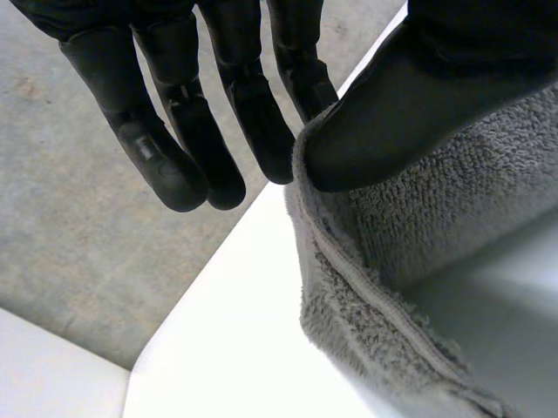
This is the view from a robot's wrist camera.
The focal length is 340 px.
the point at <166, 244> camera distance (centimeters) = 63.6
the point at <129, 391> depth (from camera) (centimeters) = 55.6
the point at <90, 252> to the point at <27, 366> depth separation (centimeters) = 10.6
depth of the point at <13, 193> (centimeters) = 55.3
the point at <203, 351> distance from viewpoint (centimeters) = 40.6
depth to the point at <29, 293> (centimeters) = 58.0
